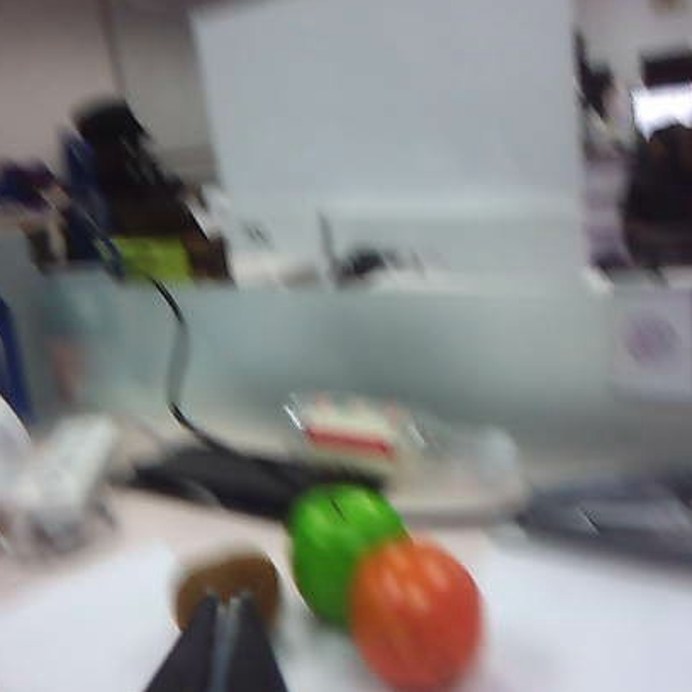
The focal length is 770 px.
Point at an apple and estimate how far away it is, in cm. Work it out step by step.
Pixel: (340, 523)
Edges: (300, 594), (369, 489)
Size in the image = √((369 - 300)² + (594 - 489)²) = 126 px
Physical size ≈ 8.0 cm
Distance from the camera = focal length · physical size / size in the image = 770 · 8.0 / 126 = 48.9 cm
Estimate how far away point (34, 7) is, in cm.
441.6
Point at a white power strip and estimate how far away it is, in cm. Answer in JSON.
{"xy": [48, 506], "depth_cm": 64.8}
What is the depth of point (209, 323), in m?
0.84
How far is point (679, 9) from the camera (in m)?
5.05
